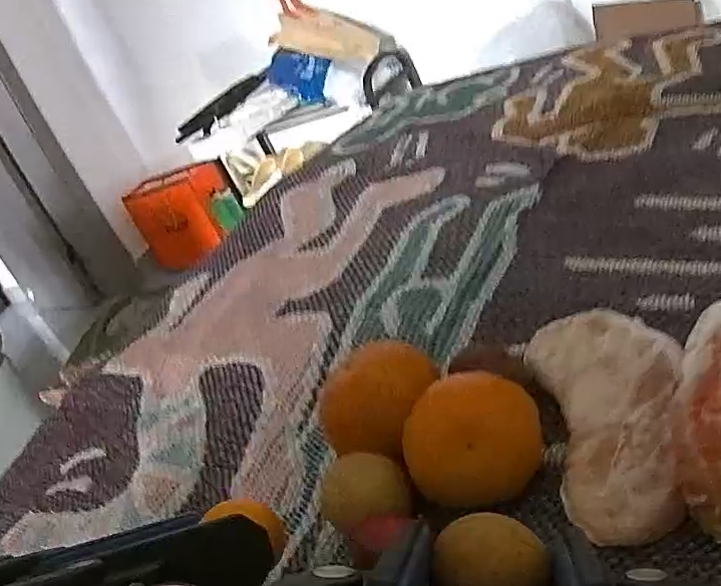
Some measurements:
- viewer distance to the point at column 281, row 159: 209.1 centimetres.
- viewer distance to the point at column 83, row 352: 268.4 centimetres.
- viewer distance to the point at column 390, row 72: 188.1 centimetres.
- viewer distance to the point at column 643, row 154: 32.6 centimetres.
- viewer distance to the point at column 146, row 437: 32.8 centimetres.
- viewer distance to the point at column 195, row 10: 220.2 centimetres.
